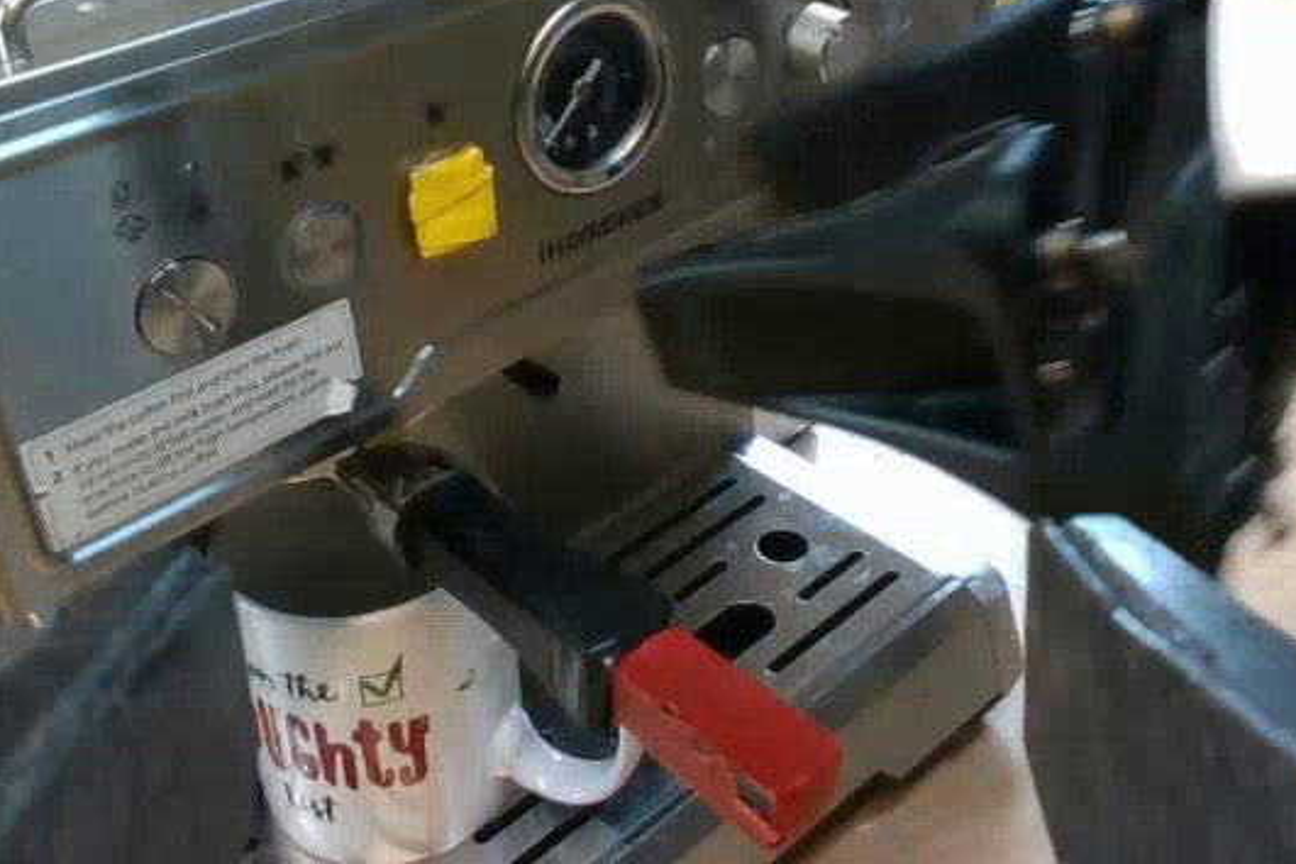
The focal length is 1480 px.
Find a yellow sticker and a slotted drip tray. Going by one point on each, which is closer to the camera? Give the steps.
Yellow sticker: at (452, 201), depth ≈ 30.9 cm
Slotted drip tray: at (826, 584), depth ≈ 51.8 cm
Compare the depths: 30.9 < 51.8
Answer: yellow sticker
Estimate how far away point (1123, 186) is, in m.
0.196
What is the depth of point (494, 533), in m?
0.329
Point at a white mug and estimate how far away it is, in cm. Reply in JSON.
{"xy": [350, 730], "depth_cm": 39.8}
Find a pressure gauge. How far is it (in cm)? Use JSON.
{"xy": [589, 91], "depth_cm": 33.2}
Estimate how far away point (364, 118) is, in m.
0.291
